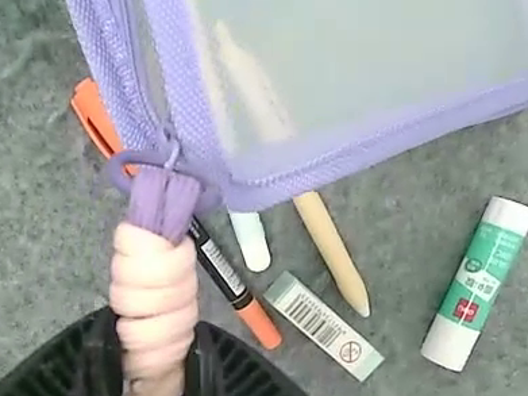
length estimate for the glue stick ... 3.2 inches
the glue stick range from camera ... 10.9 inches
